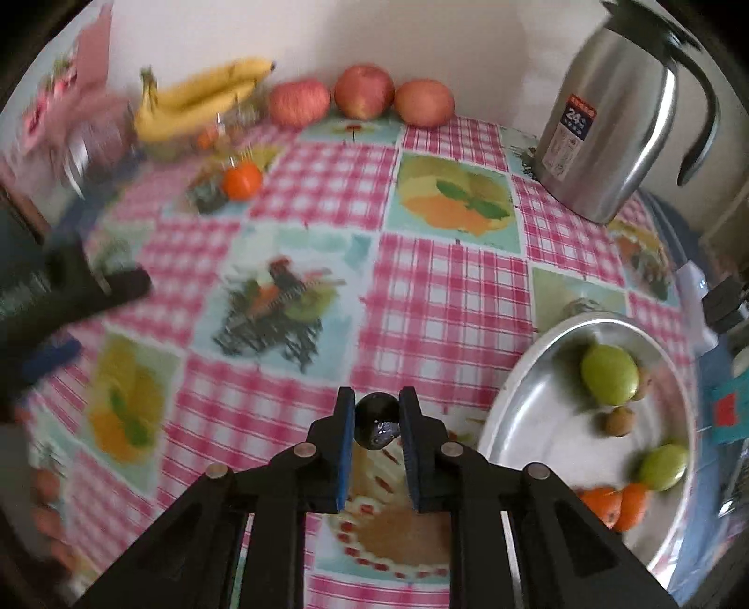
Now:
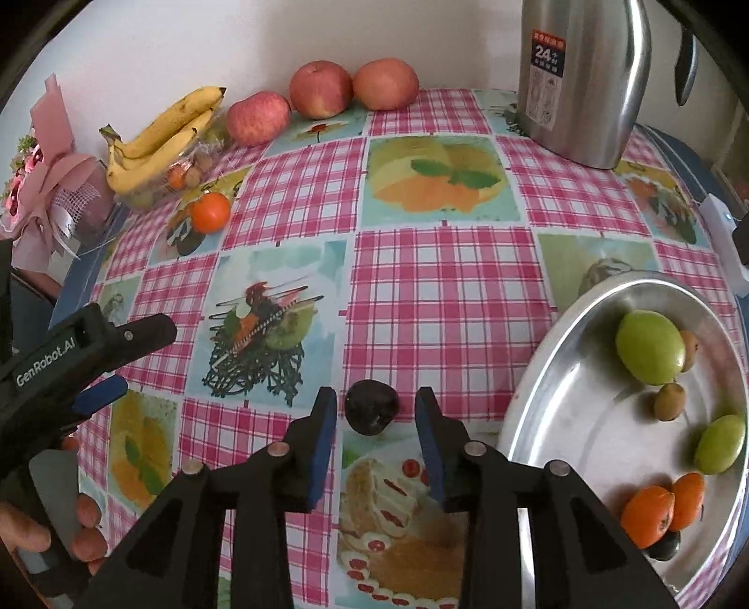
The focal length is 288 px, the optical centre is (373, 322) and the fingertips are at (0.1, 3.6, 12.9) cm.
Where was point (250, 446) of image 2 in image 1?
[257, 406]
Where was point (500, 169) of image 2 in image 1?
[510, 206]
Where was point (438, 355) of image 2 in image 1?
[439, 349]
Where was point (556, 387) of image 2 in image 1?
[530, 393]
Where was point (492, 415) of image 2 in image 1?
[477, 405]
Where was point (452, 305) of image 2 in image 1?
[456, 311]
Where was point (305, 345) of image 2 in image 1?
[323, 322]
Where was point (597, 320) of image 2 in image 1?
[568, 345]
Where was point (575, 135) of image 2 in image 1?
[580, 190]
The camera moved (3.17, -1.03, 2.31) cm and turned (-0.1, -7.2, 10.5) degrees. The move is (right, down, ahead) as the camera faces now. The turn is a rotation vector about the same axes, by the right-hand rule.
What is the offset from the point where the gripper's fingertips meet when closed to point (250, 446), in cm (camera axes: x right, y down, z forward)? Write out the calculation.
Same point in image 1: (257, 406)
Lens distortion: too large to triangulate
Estimated depth ≈ 14.9 cm
Right of the camera ≈ -7.4 cm
Down from the camera ≈ 7.4 cm
From the fingertips = (right, down, depth) − fingertips = (-7.4, 7.4, 14.9) − (0.1, 3.6, 12.9) = (-7.5, 3.8, 2.0) cm
Would closing now pinch that exact spot? no
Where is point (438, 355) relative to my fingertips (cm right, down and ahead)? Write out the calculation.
Same point in image 1: (439, 349)
Lens distortion: small
Corrected for the turn = (439, 349) rotated by (0.1, 7.2, -10.5) degrees = (482, 333)
Disparity in x = 482 − 438 = 44 px
Pixels from centre = 482 − 373 = 109 px
Depth = (focal length × move right − pixels from centre × move ahead) ÷ disparity = (288 × 3.17 − 109 × 2.31) ÷ 44 = (912.96 − 251.79) ÷ 44 = 661.17 ÷ 44 = 15.0 cm
Right of the camera = (x − centre x) × depth ÷ focal length = (438 − 373) × 15.0 ÷ 288 = 3.4 cm
Down from the camera = (y − centre y) × depth ÷ focal length = (355 − 322) × 15.0 ÷ 288 = 1.7 cm
From the fingertips = (right, down, depth) − fingertips = (3.4, 1.7, 15.0) − (0.1, 3.6, 12.9) = (3.3, -1.9, 2.1) cm
Would closing now pinch that exact spot? no
